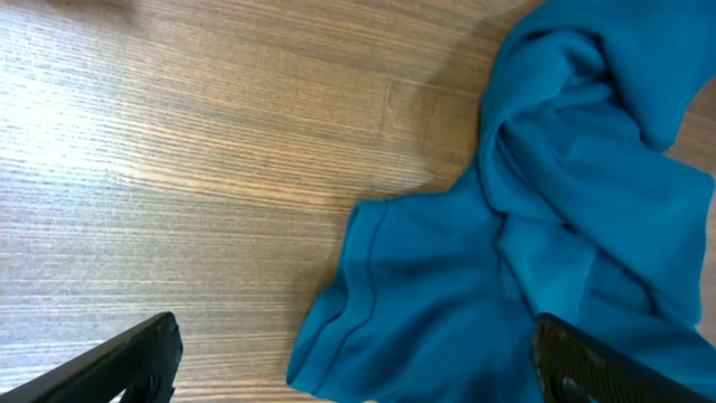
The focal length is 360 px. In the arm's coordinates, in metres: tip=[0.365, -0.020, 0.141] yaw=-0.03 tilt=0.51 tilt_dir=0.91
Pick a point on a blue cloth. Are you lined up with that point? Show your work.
Blue cloth: pixel (563, 231)
Where the gripper would land: (284, 240)
Gap right in the picture ≈ 0.212 m
Gap up in the picture ≈ 0.003 m
Picture right, in the arm's axes = (cos(yaw), sin(yaw)) = (cos(-0.03), sin(-0.03)) = (1.000, -0.030)
Picture up, in the arm's axes = (-sin(yaw), cos(yaw)) = (0.030, 1.000)
Move = gap right · picture right + gap up · picture up = 0.212 · (1.000, -0.030) + 0.003 · (0.030, 1.000) = (0.212, -0.003) m
Target = tip + move = (0.365, -0.020) + (0.212, -0.003) = (0.577, -0.023) m
Distance to move = √(0.212² + (-0.003)²) = 0.212 m
Lined up (within 0.02 m)? 0.212 ≥ 0.02, so no
